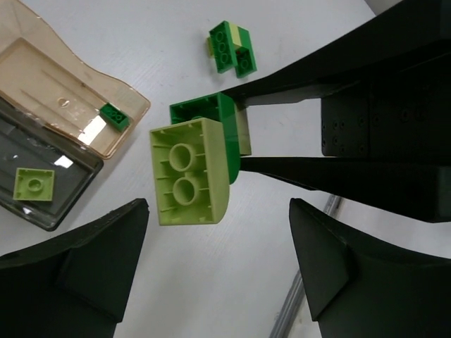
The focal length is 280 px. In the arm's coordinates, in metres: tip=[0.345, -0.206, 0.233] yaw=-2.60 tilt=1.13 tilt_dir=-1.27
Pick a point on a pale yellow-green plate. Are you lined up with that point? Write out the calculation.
Pale yellow-green plate: pixel (34, 184)
Spot straight below the gripper: (216, 202)
Gap right in the picture ≈ -0.113 m
Gap up in the picture ≈ 0.027 m
Picture right, in the arm's axes = (cos(yaw), sin(yaw)) = (cos(-2.60), sin(-2.60)) = (-0.857, -0.516)
Picture up, in the arm's axes = (-sin(yaw), cos(yaw)) = (0.516, -0.857)
Move = gap right × picture right + gap up × picture up = -0.113 × (-0.857, -0.516) + 0.027 × (0.516, -0.857) = (0.111, 0.035) m
Target = tip + move = (0.345, -0.206) + (0.111, 0.035) = (0.456, -0.171) m
Length of the move = √(0.111² + 0.035²) = 0.116 m
Lined up (within 0.02 m)? 0.116 ≥ 0.02, so no
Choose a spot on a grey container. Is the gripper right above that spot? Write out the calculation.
Grey container: pixel (78, 177)
Spot straight below the gripper: (216, 202)
Gap right in the picture ≈ -0.075 m
Gap up in the picture ≈ 0.040 m
Picture right, in the arm's axes = (cos(yaw), sin(yaw)) = (cos(-2.60), sin(-2.60)) = (-0.857, -0.516)
Picture up, in the arm's axes = (-sin(yaw), cos(yaw)) = (0.516, -0.857)
Move = gap right × picture right + gap up × picture up = -0.075 × (-0.857, -0.516) + 0.040 × (0.516, -0.857) = (0.085, 0.004) m
Target = tip + move = (0.345, -0.206) + (0.085, 0.004) = (0.430, -0.202) m
Length of the move = √(0.085² + 0.004²) = 0.085 m
Lined up (within 0.02 m)? 0.085 ≥ 0.02, so no
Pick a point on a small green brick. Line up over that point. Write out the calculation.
Small green brick: pixel (114, 116)
Spot straight below the gripper: (216, 202)
Gap right in the picture ≈ -0.043 m
Gap up in the picture ≈ 0.113 m
Picture right, in the arm's axes = (cos(yaw), sin(yaw)) = (cos(-2.60), sin(-2.60)) = (-0.857, -0.516)
Picture up, in the arm's axes = (-sin(yaw), cos(yaw)) = (0.516, -0.857)
Move = gap right × picture right + gap up × picture up = -0.043 × (-0.857, -0.516) + 0.113 × (0.516, -0.857) = (0.095, -0.075) m
Target = tip + move = (0.345, -0.206) + (0.095, -0.075) = (0.440, -0.281) m
Length of the move = √(0.095² + (-0.075)²) = 0.121 m
Lined up before the move (within 0.02 m)? 0.121 ≥ 0.02, so no
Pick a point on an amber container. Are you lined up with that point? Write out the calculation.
Amber container: pixel (49, 78)
Spot straight below the gripper: (216, 202)
Gap right in the picture ≈ -0.113 m
Gap up in the picture ≈ 0.151 m
Picture right, in the arm's axes = (cos(yaw), sin(yaw)) = (cos(-2.60), sin(-2.60)) = (-0.857, -0.516)
Picture up, in the arm's axes = (-sin(yaw), cos(yaw)) = (0.516, -0.857)
Move = gap right × picture right + gap up × picture up = -0.113 × (-0.857, -0.516) + 0.151 × (0.516, -0.857) = (0.175, -0.071) m
Target = tip + move = (0.345, -0.206) + (0.175, -0.071) = (0.520, -0.277) m
Length of the move = √(0.175² + (-0.071)²) = 0.189 m
Lined up (within 0.02 m)? 0.189 ≥ 0.02, so no
